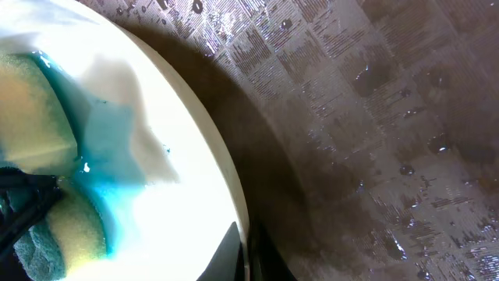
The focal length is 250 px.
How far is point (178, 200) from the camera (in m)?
0.11
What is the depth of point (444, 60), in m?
0.06
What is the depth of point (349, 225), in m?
0.08
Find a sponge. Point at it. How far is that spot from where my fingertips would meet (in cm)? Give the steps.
Where the fingertips would meet: pixel (246, 232), depth ≈ 9.5 cm
Sponge: pixel (39, 147), depth ≈ 12.4 cm
Forward = object depth − fingertip depth = 12.4 − 9.5 = 2.9 cm
Right of the fingertips ≈ -10.3 cm
Down from the fingertips ≈ -3.1 cm
Straight-line distance = √(forward² + right² + down²) = √(2.9² + (-10.3)² + (-3.1)²) = 11.1 cm
